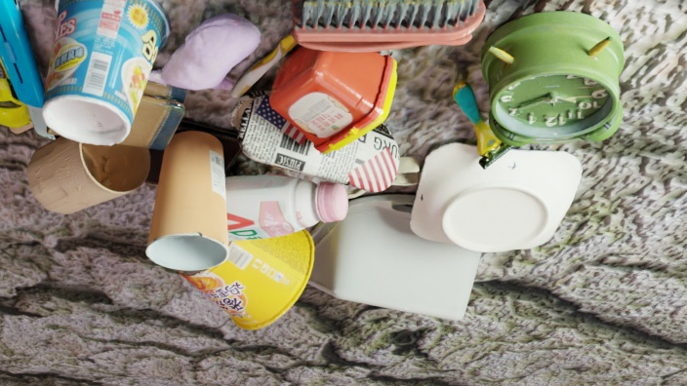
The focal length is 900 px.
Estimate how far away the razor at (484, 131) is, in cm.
82.5
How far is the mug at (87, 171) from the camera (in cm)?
90.9
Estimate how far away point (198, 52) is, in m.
0.750
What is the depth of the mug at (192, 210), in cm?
87.6
